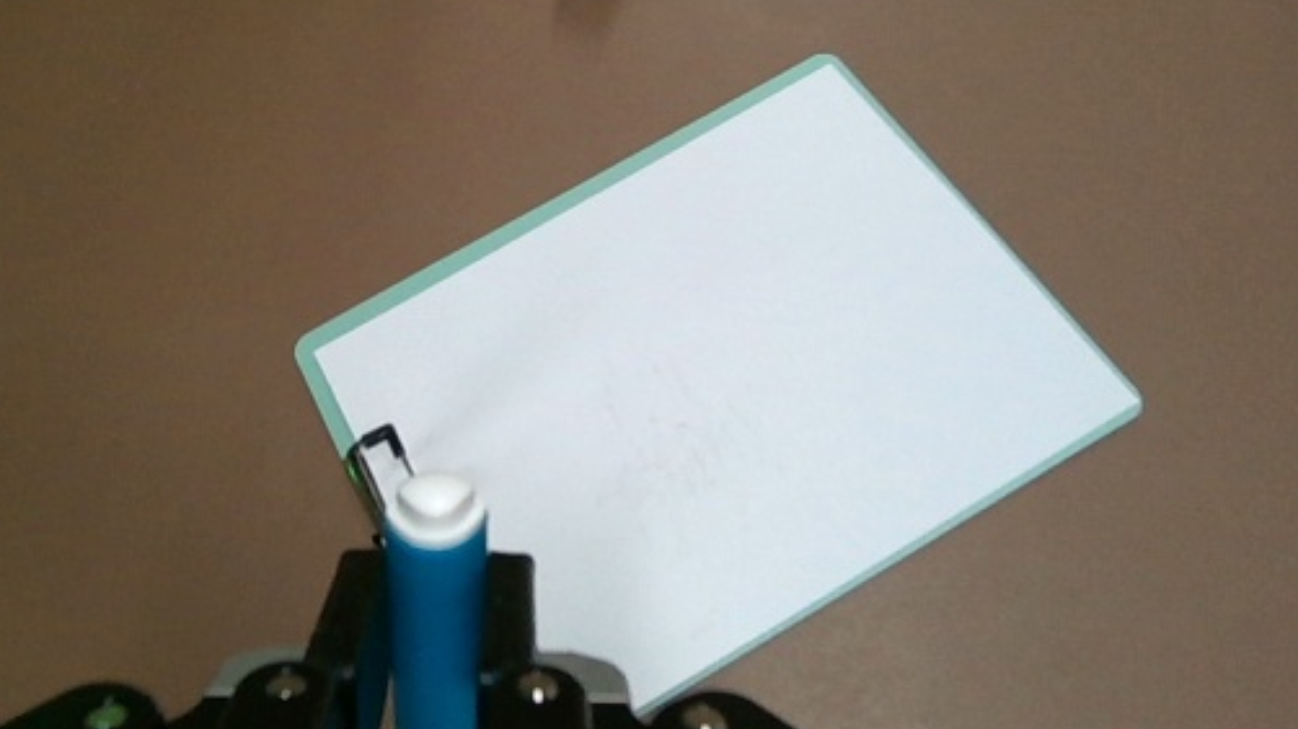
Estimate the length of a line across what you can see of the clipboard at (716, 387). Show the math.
Physical size ≈ 21.9 cm
Edge pixels: (592, 179), (839, 592)
Apparent size = √((839 − 592)² + (592 − 179)²) = 481 px
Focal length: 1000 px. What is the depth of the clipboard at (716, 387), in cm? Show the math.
Depth = focal length × physical size / apparent size = 1000 × 21.9 / 481 = 45.5 cm
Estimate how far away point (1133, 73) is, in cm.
48.2
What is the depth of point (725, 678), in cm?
39.3
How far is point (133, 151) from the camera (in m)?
0.555
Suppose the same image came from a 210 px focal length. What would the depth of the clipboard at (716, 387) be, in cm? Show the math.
Depth = focal length × physical size / apparent size = 210 × 21.9 / 481 = 9.6 cm
